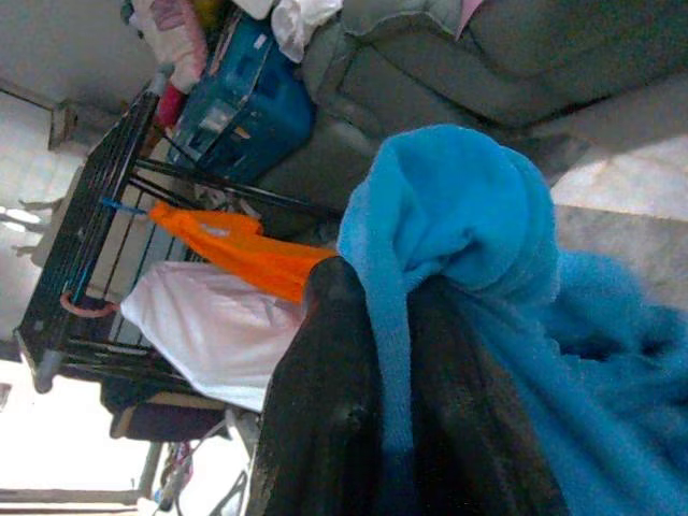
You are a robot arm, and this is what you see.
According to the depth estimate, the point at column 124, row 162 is 710 millimetres from the camera.
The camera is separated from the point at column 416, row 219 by 84 millimetres.
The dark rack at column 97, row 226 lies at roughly 699 millimetres from the camera.
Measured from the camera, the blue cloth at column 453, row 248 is 84 millimetres away.
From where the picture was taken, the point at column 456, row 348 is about 63 millimetres away.
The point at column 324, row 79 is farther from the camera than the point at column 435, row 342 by 905 millimetres.
